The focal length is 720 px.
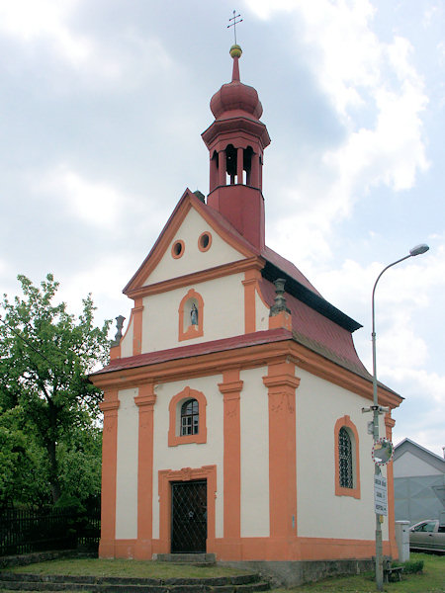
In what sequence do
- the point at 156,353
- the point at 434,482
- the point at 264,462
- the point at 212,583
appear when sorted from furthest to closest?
1. the point at 434,482
2. the point at 156,353
3. the point at 264,462
4. the point at 212,583

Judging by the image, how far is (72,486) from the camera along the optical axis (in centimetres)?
2881

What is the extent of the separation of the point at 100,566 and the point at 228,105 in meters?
16.3

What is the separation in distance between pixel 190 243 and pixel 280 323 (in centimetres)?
487

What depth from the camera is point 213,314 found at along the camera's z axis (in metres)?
21.8

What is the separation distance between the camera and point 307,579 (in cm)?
1833

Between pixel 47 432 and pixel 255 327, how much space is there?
1224 cm

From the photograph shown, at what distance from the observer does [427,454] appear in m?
48.3

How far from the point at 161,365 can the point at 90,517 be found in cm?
652

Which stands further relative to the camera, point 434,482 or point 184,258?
point 434,482

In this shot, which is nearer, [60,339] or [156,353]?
[156,353]

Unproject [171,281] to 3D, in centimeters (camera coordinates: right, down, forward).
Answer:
(-165, -50, 2319)

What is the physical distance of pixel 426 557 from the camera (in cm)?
2820

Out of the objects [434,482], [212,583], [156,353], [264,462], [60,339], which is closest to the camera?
[212,583]

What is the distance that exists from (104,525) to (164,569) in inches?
201

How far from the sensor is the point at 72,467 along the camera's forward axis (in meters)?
29.1

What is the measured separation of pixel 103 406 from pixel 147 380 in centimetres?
201

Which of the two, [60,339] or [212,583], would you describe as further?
[60,339]

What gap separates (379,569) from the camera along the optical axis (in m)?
17.0

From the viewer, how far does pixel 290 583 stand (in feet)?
58.0

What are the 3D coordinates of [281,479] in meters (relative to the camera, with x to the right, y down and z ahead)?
(1.52, 4.75, 18.56)

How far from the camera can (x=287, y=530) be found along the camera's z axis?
18.2m

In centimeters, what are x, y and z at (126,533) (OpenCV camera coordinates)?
(-287, 705, 2136)
